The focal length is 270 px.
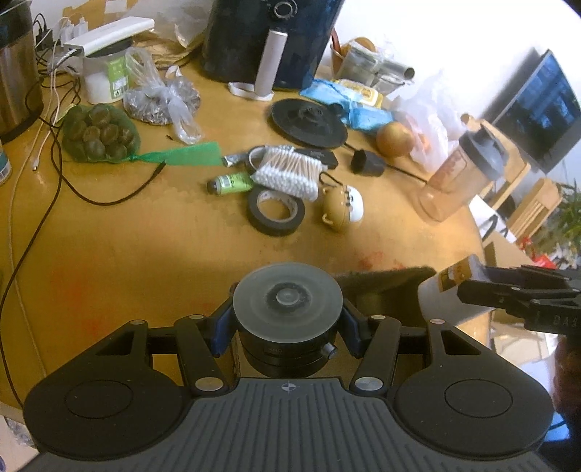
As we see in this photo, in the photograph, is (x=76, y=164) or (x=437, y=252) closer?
(x=76, y=164)

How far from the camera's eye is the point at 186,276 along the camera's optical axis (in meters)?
0.252

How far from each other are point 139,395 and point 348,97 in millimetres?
560

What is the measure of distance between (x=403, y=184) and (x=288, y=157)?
0.231 meters

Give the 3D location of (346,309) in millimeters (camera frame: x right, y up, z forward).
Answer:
(24, -29, 116)

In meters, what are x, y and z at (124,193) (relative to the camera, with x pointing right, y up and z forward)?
(-0.198, 0.060, 0.269)

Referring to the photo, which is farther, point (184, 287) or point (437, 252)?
point (437, 252)

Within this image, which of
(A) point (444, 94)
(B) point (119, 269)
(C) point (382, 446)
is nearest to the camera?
(C) point (382, 446)

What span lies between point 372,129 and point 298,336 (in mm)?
467

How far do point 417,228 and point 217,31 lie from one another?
476mm

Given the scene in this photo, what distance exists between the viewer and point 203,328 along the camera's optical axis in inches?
3.89

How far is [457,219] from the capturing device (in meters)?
0.449

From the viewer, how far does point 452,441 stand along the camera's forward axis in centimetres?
3.6

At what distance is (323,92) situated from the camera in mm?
476

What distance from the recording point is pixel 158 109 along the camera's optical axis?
12.82 inches

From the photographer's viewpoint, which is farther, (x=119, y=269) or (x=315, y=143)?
(x=315, y=143)

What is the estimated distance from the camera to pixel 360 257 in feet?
1.086

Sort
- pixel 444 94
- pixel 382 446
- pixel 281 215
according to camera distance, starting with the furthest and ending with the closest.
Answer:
pixel 444 94
pixel 281 215
pixel 382 446

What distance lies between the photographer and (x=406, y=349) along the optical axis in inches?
3.52

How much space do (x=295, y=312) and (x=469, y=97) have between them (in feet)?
3.858

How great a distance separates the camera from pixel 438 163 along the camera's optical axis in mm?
455

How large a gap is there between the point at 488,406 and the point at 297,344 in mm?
73

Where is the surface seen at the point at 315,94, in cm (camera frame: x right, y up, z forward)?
(4.4, 29.6, 47.7)
